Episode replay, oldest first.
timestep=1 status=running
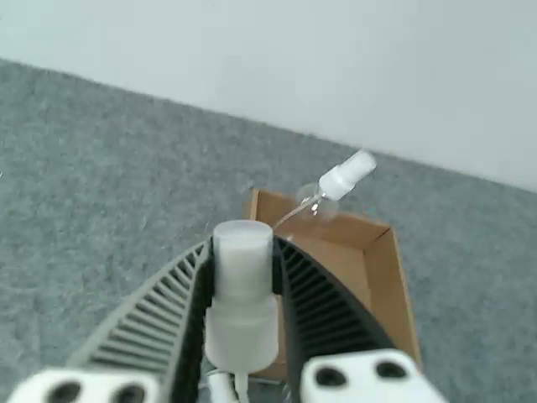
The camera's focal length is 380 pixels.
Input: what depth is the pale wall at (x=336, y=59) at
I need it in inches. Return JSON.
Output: {"result_in": 20.4}
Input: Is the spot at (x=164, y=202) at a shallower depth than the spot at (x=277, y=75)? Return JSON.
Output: {"result": true}
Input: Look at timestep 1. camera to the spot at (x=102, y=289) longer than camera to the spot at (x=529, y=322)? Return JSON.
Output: {"result": false}
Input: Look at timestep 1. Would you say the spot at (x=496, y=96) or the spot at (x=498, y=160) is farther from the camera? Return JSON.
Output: {"result": "spot at (x=498, y=160)"}
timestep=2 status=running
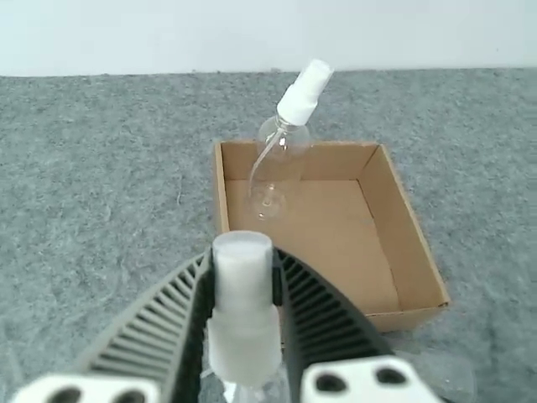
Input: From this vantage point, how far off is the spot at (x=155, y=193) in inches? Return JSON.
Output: {"result_in": 15.0}
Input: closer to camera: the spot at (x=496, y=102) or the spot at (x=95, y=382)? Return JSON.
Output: {"result": "spot at (x=95, y=382)"}
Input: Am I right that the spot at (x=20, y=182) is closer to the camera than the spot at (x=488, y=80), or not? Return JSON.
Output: {"result": true}
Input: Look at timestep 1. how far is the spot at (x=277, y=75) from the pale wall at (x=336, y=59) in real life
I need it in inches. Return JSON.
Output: {"result_in": 3.3}
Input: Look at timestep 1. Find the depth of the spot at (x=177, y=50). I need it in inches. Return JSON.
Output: {"result_in": 20.1}
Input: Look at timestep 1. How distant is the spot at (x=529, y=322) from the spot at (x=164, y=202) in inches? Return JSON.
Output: {"result_in": 19.2}
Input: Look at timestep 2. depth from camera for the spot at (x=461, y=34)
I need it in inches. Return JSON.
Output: {"result_in": 22.0}
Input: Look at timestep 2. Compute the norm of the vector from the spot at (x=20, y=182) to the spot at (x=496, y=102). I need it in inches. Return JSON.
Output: {"result_in": 23.6}
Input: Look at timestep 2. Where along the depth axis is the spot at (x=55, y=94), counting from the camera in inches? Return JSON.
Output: {"result_in": 17.6}
